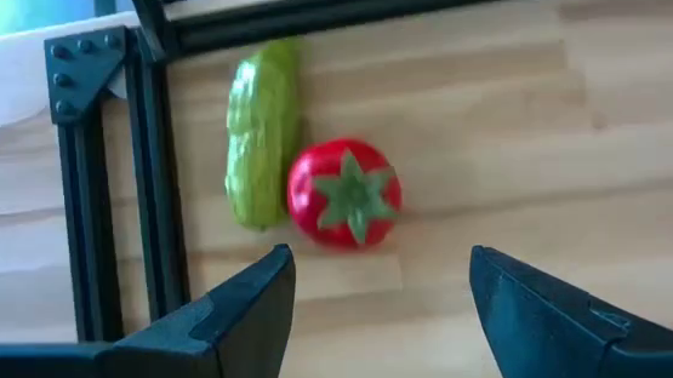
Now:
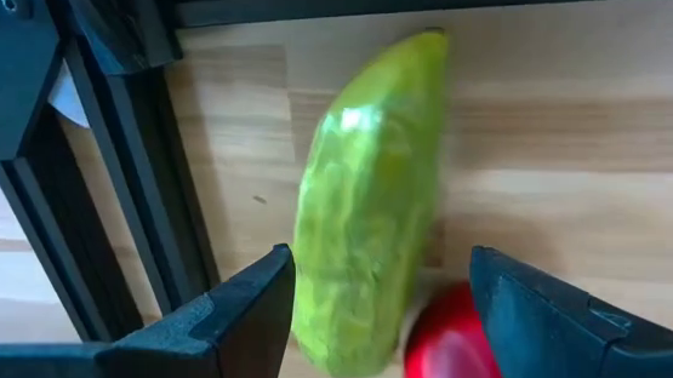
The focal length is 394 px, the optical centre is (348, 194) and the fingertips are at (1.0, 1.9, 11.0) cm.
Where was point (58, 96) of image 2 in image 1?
[115, 85]
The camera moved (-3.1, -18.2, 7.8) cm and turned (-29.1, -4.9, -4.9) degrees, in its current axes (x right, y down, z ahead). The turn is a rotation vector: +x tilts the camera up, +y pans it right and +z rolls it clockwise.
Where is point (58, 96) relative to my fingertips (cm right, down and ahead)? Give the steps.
Match in image 1: (115, 85)
Lens distortion: small
Corrected for the turn = (115, 85) rotated by (29.1, 4.9, 4.9) degrees = (109, -206)
Parallax in y = -206 - 96 = -302 px
Pixels from centre = -206 - 194 = -400 px
Depth = (focal length * move down - pixels from centre * move ahead) / parallax = (394 * (-18.2) - (-400) * 7.8) / (-302) = (-7170.8 - (-3120)) / (-302) = -4050.8 / (-302) = 13.4 cm
Right of the camera ≈ -10.0 cm
Down from the camera ≈ -3.4 cm
From the fingertips = (right, down, depth) - fingertips = (-10.0, -3.4, 13.4) - (1.0, 1.9, 11.0) = (-11.0, -5.3, 2.4) cm
Would closing now pinch that exact spot? no
